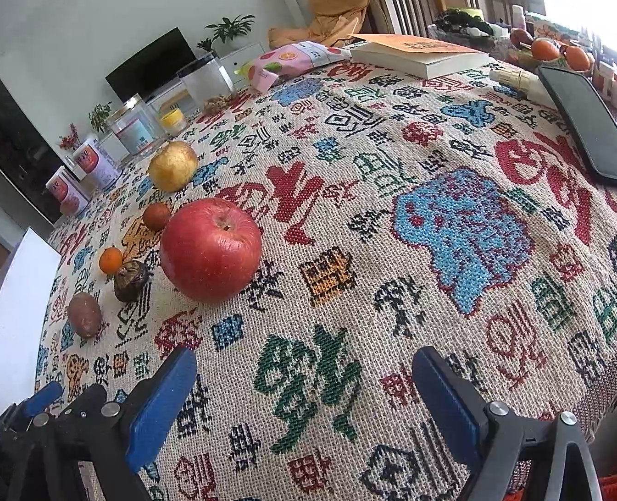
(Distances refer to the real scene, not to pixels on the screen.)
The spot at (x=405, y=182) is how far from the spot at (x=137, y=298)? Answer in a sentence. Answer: The distance is about 257 millimetres.
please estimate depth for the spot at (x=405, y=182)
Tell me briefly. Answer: About 203 millimetres.
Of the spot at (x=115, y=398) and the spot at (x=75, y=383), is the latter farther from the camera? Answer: Yes
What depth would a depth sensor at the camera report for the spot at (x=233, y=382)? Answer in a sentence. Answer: It's 151 millimetres away.
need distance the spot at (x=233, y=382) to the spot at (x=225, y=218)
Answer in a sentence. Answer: I get 101 millimetres.
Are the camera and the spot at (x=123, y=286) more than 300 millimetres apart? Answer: No
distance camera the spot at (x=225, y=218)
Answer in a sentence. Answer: It's about 171 millimetres away.
